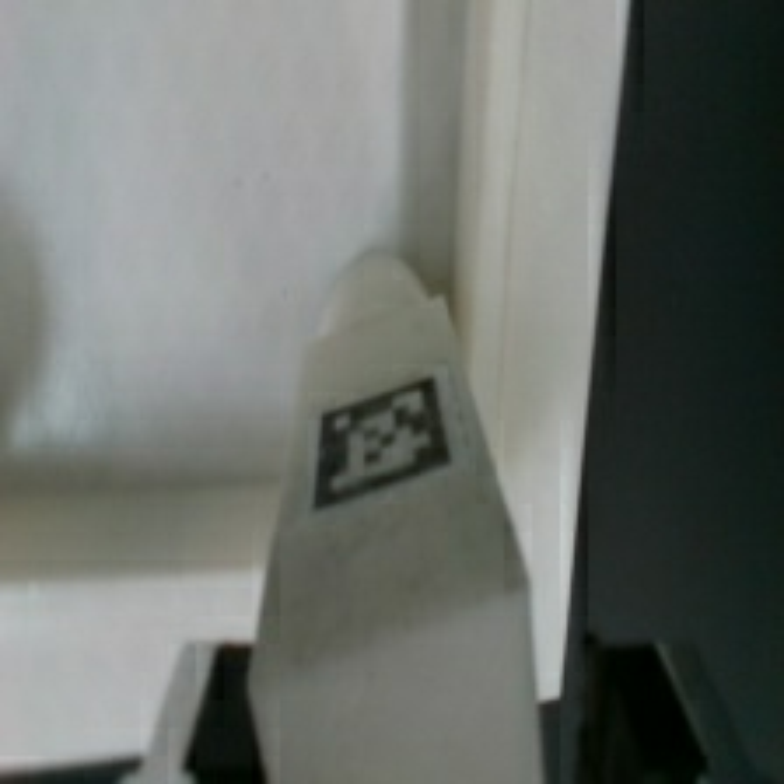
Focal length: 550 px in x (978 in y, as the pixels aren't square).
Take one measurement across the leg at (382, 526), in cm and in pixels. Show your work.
True size ≈ 2.9 cm
Opposite edges: (277, 534), (504, 517)
Size in pixels = √((504 - 277)² + (534 - 517)²) = 228 px
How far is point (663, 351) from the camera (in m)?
0.157
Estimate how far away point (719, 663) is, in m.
0.181
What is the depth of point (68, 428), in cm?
14.5
